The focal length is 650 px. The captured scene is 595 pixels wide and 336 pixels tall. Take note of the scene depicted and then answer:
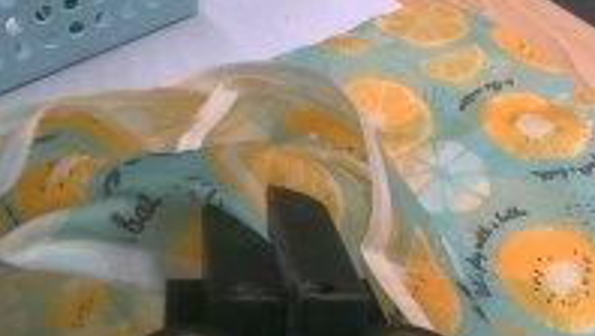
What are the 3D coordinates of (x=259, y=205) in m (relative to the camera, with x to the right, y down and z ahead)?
(-0.007, 0.007, 0.122)

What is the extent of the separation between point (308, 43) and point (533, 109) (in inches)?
4.57

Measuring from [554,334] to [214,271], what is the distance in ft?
0.62

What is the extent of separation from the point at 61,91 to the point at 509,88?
216 mm

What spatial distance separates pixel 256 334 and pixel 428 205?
205mm

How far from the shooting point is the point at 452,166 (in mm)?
293

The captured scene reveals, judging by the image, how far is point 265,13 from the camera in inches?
14.67

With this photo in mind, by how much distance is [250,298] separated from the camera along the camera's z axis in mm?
82

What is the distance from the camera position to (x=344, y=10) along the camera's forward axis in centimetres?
38.1

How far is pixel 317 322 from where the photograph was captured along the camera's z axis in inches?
3.18

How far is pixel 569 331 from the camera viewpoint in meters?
0.24

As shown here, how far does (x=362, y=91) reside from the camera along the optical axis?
32.0 centimetres

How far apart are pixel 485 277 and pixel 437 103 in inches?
3.79

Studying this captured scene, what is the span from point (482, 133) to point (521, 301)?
8.5cm

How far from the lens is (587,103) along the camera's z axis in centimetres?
32.7

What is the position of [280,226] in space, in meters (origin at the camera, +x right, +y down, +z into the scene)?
(-0.003, 0.009, 0.104)

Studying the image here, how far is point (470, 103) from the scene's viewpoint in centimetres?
32.1

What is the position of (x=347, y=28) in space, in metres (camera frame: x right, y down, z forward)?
(0.025, -0.076, 0.369)
